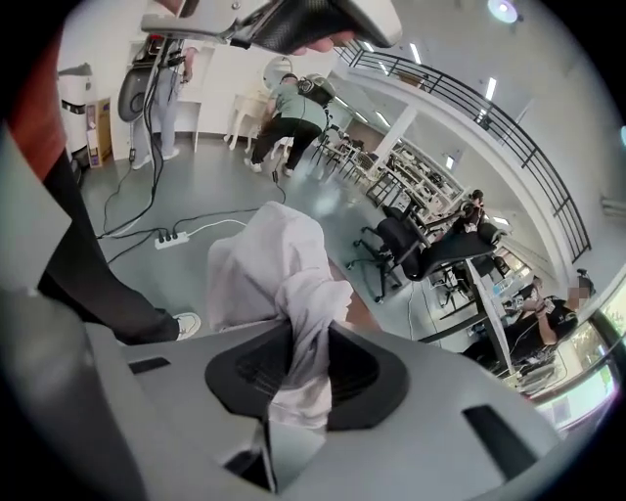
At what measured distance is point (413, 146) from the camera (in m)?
2.723

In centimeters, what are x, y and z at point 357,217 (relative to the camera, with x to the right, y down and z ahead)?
(63.9, -44.5, 206.0)

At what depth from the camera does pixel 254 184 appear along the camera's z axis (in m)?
1.452

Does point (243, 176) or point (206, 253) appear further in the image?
point (243, 176)

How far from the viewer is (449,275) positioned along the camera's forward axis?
235.6 cm

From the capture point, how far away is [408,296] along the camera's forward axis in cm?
144.6

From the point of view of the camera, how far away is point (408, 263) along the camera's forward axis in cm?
102.8

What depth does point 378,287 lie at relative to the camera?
130.0cm

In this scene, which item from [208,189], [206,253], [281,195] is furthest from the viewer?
[281,195]

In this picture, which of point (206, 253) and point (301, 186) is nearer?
point (206, 253)

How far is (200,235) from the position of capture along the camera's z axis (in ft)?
2.718

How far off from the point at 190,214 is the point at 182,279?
51.3cm

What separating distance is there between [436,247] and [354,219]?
1161 millimetres

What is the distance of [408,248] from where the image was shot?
0.915m

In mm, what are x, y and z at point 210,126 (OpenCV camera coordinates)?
(-1571, -1865, 1592)

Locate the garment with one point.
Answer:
(293, 294)

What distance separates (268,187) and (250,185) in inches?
7.94

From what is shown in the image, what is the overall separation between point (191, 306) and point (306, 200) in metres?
1.531
